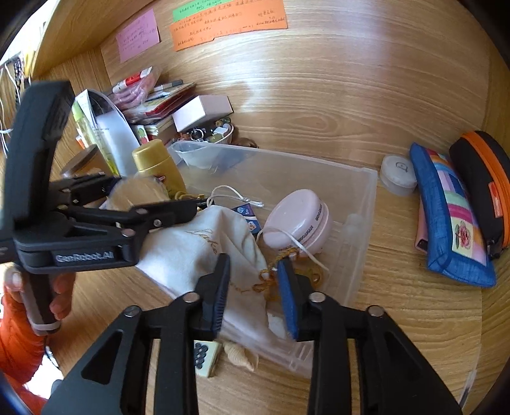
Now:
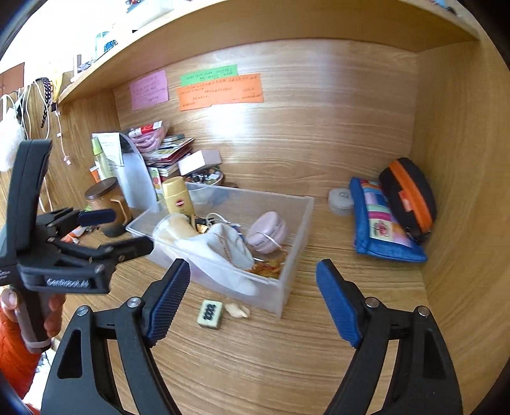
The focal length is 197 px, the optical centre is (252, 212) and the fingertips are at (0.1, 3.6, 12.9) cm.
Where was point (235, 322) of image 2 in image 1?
[236, 370]
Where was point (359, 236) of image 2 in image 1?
[436, 244]
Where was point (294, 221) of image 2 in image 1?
[341, 205]
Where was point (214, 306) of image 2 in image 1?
[206, 348]
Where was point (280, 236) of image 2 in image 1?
[322, 234]
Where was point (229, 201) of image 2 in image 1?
[243, 165]
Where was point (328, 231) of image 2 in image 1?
[379, 218]
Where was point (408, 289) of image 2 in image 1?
[468, 320]
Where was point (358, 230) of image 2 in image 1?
[434, 234]
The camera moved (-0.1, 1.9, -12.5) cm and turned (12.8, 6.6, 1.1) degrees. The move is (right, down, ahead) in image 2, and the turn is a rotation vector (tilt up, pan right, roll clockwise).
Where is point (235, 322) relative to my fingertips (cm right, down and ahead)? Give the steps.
Match in image 1: (236, 370)
Lens distortion: too large to triangulate
Depth ≈ 21.6 cm
Right of the camera ≈ -2.1 cm
Down from the camera ≈ 13.6 cm
Offset = (right, down, depth) − fingertips = (-2.1, 13.6, 21.6) − (0.1, 3.6, 12.9) = (-2.2, 10.0, 8.7) cm
Between the fingers? no
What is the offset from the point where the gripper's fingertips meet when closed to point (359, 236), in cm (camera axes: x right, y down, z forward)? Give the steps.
Match in image 1: (436, 244)
Lens distortion: too large to triangulate
Depth ≈ 25.1 cm
Right of the camera ≈ 15.4 cm
Down from the camera ≈ 3.4 cm
Offset = (right, down, depth) − fingertips = (15.4, 3.4, 25.1) − (0.1, 3.6, 12.9) = (15.3, -0.2, 12.2) cm
Between the fingers? no
